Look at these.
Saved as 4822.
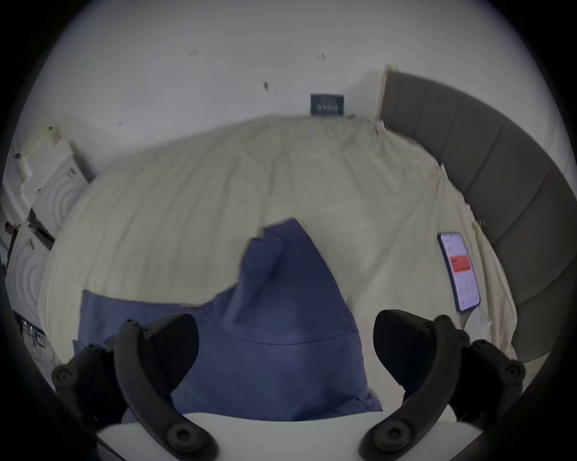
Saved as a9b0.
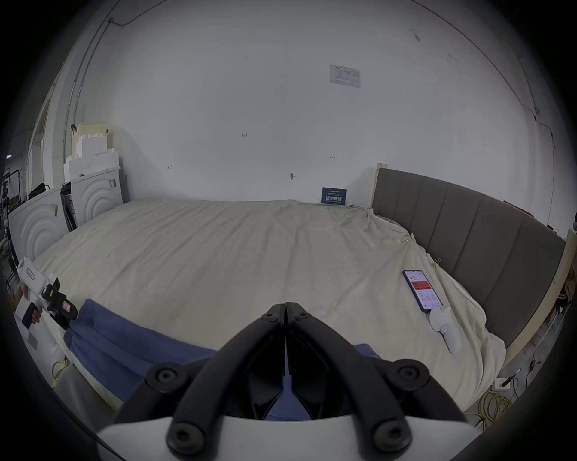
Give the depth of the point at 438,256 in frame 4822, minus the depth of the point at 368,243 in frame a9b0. -37.8 cm
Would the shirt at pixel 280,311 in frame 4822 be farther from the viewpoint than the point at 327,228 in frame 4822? nope
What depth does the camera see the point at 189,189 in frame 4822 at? approx. 38.4 cm
